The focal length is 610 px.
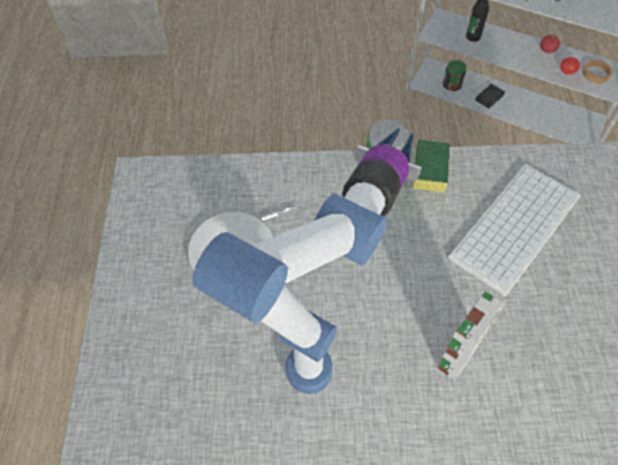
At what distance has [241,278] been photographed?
56.5 centimetres

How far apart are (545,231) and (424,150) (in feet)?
0.980

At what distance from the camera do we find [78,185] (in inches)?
93.60

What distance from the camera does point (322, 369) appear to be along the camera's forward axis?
43.73 inches

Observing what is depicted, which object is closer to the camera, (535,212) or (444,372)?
(444,372)

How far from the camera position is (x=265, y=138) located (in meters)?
2.492

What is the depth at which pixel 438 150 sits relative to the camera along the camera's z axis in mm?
1360

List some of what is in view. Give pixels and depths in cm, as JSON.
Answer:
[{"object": "box", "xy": [470, 334], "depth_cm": 99.1}, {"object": "sponge", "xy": [432, 165], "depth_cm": 133.9}, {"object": "keyboard", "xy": [515, 228], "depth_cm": 128.1}]

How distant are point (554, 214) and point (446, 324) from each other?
0.341 m

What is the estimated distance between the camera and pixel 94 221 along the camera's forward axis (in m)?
2.289

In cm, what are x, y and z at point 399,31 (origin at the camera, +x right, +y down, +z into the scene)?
(41.5, -92.5, 281.1)

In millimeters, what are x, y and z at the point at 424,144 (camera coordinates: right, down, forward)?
(256, -194, 1368)

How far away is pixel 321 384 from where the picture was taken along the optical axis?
109.9cm

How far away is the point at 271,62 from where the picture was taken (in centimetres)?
271.9

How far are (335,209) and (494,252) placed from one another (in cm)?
63.2

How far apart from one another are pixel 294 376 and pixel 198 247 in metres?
0.344

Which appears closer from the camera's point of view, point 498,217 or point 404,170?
point 404,170

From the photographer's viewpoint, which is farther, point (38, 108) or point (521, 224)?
point (38, 108)
